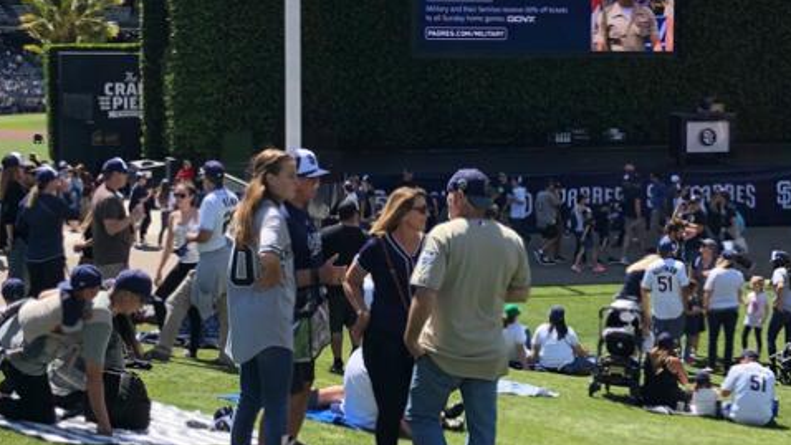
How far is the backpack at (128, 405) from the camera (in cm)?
802.3
